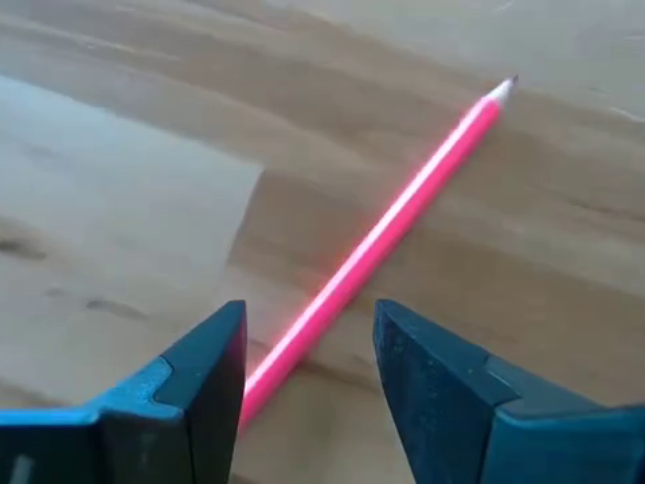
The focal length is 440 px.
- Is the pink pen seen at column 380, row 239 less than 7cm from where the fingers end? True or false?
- True
